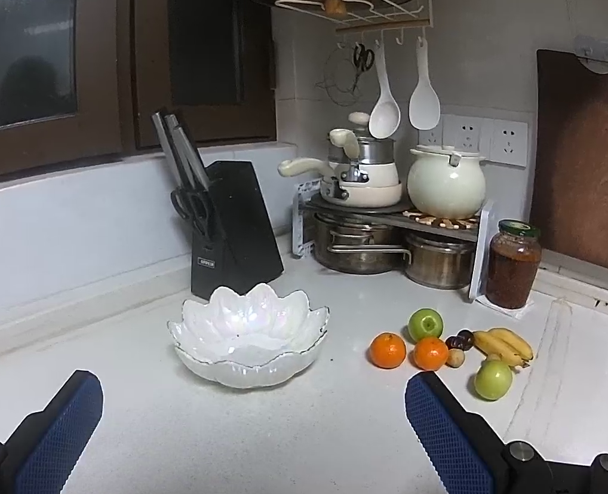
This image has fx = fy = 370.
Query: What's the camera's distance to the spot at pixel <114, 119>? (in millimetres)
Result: 511 mm
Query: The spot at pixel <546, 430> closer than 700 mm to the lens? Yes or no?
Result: Yes
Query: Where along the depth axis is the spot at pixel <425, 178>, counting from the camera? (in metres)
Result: 0.642 m
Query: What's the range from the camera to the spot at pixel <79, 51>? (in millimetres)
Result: 441 mm
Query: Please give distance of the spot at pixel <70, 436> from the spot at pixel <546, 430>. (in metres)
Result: 0.443 m
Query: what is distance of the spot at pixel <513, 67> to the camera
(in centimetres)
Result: 58.8 cm
